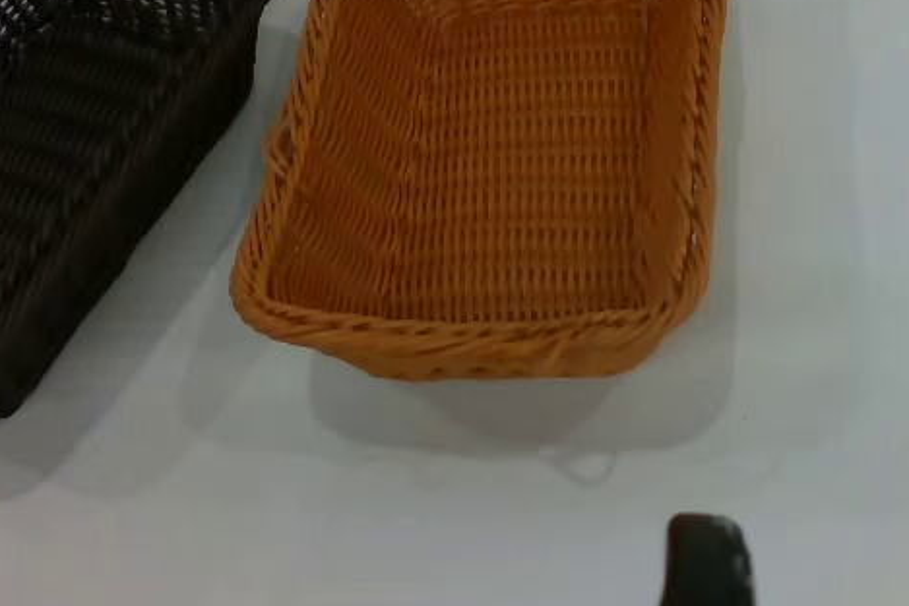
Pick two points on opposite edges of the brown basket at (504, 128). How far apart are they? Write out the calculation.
Real size ≈ 18.4 cm
Edges: (289, 93), (717, 119)
Apparent size = √((717 - 289)² + (119 - 93)²) = 429 px
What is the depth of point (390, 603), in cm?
47.7
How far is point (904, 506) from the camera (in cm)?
47.1
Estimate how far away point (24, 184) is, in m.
0.606
